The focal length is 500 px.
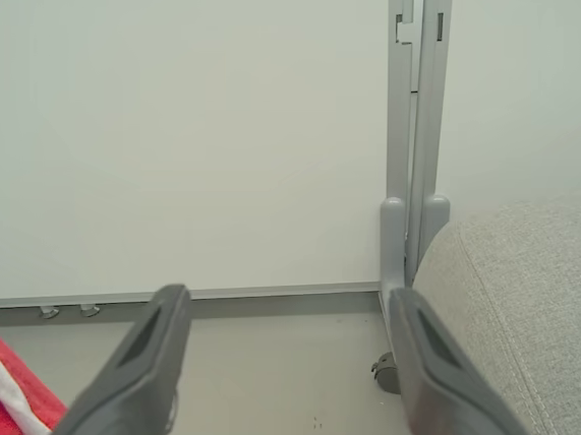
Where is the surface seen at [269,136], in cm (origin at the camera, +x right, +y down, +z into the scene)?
(-3.3, -12.2, 77.0)

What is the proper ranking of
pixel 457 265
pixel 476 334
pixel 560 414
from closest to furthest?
pixel 560 414 < pixel 476 334 < pixel 457 265

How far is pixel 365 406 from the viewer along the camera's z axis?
712 mm

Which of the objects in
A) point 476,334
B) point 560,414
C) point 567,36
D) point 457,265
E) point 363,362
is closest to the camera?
point 560,414

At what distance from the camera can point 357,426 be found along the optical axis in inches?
26.74

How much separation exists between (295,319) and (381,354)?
0.177 m

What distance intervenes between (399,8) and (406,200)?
280 mm

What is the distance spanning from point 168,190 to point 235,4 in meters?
0.297

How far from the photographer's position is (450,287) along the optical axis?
0.456 m

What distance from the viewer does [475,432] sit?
0.072 m

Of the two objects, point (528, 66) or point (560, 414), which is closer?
point (560, 414)

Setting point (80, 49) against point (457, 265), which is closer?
point (457, 265)

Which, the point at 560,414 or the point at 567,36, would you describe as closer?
the point at 560,414

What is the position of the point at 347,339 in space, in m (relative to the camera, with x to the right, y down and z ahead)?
(0.097, 0.211, 0.845)

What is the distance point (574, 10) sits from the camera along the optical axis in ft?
2.235

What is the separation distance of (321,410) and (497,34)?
1.890ft

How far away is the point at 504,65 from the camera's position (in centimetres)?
71.5

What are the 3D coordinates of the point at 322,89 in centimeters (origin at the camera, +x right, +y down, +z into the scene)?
(4.4, -18.3, 73.9)

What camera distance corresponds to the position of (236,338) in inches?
34.42

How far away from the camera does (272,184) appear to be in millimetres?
803

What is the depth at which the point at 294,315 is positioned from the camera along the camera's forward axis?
3.022 ft

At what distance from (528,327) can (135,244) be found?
2.196ft

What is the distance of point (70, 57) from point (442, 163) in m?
0.570
